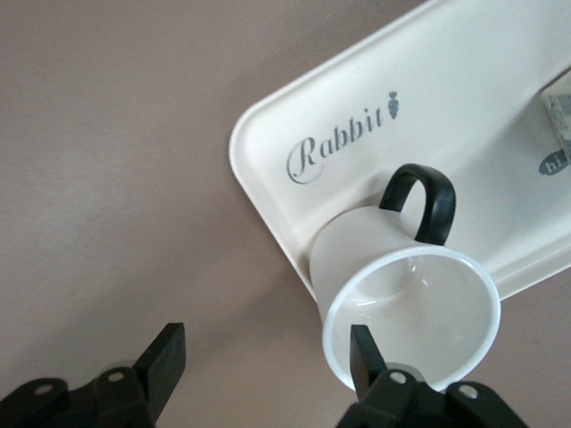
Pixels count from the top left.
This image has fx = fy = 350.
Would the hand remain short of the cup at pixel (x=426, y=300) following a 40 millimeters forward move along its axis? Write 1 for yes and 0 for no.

1

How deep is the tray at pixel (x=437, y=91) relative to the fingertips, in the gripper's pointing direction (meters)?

About 0.072 meters, forward only.

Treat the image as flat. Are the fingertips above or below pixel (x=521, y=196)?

The fingertips appear below pixel (x=521, y=196) in the image.

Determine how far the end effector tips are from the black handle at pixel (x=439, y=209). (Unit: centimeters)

roughly 10.9 centimeters

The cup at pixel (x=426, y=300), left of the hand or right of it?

It's right for the cup at pixel (x=426, y=300).

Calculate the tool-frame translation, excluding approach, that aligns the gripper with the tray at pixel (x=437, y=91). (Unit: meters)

It's 0.107 meters right and 0.139 meters up in the gripper's frame.

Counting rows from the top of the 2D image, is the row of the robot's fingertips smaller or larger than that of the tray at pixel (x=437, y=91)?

The row number is larger for the robot's fingertips.

